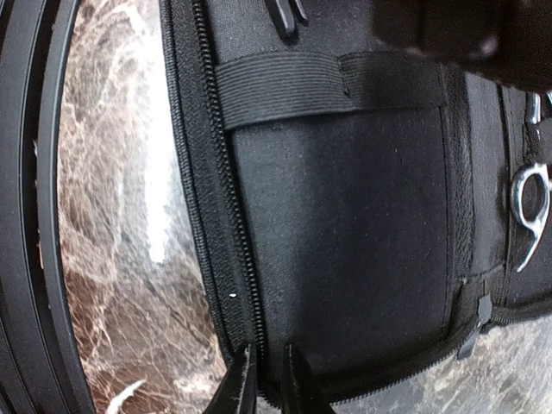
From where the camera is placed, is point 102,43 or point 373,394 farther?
point 373,394

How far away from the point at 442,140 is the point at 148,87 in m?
0.100

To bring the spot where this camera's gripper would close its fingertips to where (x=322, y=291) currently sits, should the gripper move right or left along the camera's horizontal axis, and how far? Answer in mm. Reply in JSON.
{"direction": "right", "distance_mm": 17}

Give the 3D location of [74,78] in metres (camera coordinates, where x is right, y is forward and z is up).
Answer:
(-0.069, 0.082, 0.046)

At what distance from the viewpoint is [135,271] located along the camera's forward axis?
95mm

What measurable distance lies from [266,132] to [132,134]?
44 mm

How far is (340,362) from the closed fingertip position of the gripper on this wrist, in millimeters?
28

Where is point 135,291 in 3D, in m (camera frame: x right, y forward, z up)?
(-0.048, 0.096, -0.030)

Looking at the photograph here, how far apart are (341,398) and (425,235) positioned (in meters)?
0.071

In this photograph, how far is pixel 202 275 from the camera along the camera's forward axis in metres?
0.091

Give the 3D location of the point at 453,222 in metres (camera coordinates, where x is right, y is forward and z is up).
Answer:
(0.067, 0.093, -0.005)

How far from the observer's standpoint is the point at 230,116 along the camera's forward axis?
3.12 inches

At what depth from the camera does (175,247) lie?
95 millimetres

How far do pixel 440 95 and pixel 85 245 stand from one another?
0.442ft

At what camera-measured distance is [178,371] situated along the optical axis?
0.338ft

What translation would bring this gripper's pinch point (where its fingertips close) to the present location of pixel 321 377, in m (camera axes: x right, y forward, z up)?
(0.020, 0.005, -0.012)

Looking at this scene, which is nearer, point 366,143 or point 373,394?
point 366,143

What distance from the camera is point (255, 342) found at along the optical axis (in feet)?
0.298

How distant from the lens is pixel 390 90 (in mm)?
81

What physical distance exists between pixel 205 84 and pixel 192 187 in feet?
0.101

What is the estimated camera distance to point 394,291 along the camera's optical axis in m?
0.095

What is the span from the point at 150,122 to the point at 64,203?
0.045 m

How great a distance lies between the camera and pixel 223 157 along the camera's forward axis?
8.2cm

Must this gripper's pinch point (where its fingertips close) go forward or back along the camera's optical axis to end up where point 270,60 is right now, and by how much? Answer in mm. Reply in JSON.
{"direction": "back", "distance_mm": 18}
